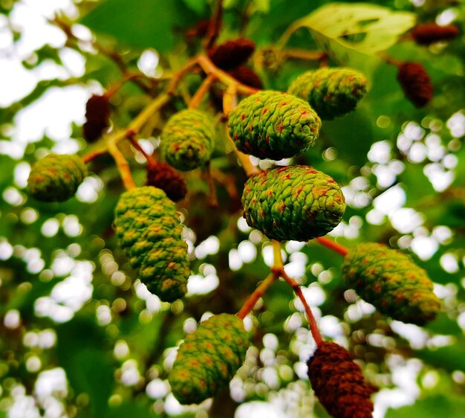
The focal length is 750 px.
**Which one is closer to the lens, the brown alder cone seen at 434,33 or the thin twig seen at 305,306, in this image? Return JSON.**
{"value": "thin twig"}

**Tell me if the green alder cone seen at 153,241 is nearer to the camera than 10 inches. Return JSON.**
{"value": true}

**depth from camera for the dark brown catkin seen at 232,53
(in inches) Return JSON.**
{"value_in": 7}

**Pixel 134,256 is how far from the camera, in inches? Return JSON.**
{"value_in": 6}

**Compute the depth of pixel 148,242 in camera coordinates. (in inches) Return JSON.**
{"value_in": 6}

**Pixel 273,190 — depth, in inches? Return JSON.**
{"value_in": 5}

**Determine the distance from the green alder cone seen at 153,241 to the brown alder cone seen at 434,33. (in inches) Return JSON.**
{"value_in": 4}

